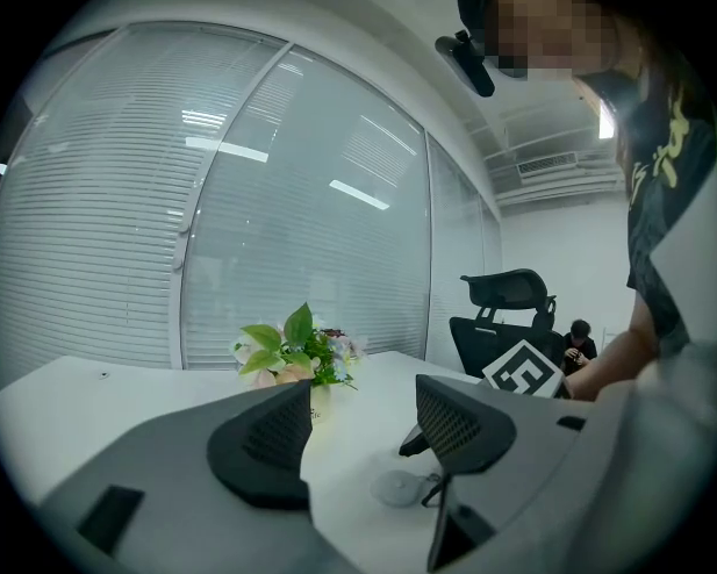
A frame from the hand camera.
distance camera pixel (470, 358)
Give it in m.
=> Around 0.709m.
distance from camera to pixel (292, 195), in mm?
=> Somewhere near 539mm.
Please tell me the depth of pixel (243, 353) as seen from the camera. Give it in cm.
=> Roughly 20.9cm from the viewpoint.
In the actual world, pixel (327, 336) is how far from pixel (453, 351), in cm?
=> I get 127.0cm.
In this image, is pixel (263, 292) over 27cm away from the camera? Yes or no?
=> yes
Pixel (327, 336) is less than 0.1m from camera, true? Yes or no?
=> no
